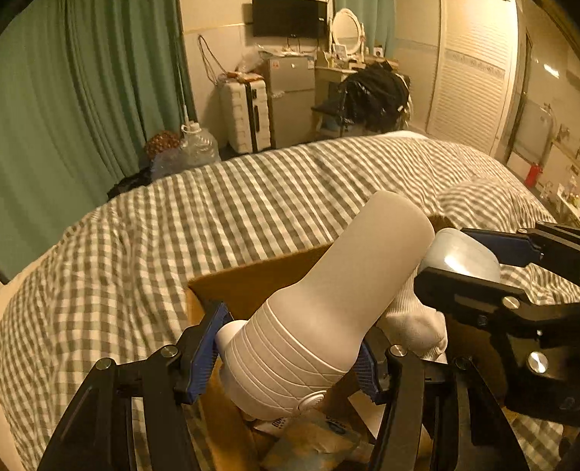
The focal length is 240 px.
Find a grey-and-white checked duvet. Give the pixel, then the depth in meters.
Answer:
[215,213], 0.308 meters

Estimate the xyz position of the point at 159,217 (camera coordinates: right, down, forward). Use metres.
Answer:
(-0.177, -0.026, 0.285)

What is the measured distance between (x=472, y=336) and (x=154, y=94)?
2309mm

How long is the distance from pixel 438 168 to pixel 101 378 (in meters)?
0.601

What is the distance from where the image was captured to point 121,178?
1674 mm

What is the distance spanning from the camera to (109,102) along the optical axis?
125.6 centimetres

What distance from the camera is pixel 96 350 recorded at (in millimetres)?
129

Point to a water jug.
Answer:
(200,144)

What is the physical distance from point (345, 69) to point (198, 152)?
4.912 feet

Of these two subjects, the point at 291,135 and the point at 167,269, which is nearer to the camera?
the point at 167,269

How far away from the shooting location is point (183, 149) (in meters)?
1.312

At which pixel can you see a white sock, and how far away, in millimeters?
[414,324], 138 millimeters

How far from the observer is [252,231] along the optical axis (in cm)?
29.0

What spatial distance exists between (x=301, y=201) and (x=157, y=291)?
0.219m

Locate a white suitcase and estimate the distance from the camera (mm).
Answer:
(246, 114), 1540 mm

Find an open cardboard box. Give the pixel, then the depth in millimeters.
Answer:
(254,282), 157 millimeters

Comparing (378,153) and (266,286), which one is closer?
(266,286)

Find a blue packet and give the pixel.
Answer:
[311, 443]

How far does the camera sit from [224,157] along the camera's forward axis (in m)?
1.826

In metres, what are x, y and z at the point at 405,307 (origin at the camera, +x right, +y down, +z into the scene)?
(0.081, 0.049, 0.144)

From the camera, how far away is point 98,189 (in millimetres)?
1303

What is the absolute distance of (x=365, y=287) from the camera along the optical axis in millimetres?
74

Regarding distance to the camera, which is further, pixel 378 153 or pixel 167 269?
pixel 378 153
